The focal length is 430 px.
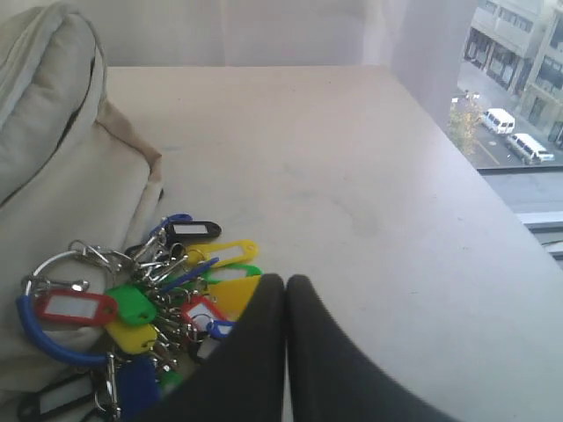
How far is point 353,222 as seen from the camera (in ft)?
1.294

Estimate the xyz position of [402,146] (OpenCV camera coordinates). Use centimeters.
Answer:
(14.2, -5.4, 50.9)

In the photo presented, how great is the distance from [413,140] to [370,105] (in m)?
0.103

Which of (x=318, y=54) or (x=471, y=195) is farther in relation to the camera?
(x=318, y=54)

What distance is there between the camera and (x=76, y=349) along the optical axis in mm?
263

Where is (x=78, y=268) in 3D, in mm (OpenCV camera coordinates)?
(-139, 52, 301)

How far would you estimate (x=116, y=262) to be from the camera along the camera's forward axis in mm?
319

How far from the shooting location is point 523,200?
5.304ft

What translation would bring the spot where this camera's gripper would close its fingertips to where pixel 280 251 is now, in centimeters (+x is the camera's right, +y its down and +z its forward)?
(-0.2, 1.6, 24.2)

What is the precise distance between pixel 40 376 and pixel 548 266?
37.4 centimetres

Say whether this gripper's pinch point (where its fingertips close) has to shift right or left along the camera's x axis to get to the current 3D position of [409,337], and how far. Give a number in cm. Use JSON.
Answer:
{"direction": "right", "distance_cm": 8.6}

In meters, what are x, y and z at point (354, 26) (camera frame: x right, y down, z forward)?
(0.127, -0.285, 0.749)

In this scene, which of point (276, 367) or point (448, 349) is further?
point (448, 349)

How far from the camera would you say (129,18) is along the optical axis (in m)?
0.701

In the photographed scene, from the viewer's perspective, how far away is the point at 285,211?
1.328 feet

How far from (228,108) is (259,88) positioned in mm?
80

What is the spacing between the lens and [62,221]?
1.046 ft

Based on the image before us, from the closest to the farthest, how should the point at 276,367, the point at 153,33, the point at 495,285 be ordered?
the point at 276,367 → the point at 495,285 → the point at 153,33

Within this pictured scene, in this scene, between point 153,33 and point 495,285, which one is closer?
point 495,285

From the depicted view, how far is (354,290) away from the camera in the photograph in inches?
12.99

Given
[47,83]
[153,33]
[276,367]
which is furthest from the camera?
[153,33]

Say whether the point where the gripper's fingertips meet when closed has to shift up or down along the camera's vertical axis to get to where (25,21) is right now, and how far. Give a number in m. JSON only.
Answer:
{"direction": "up", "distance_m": 0.131}

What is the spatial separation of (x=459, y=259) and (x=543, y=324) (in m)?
0.074

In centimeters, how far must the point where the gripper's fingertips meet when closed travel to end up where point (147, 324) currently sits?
18.5

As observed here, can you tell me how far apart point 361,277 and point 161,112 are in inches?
13.93

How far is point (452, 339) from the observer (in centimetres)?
29.7

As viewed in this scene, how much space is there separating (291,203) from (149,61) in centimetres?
46.6
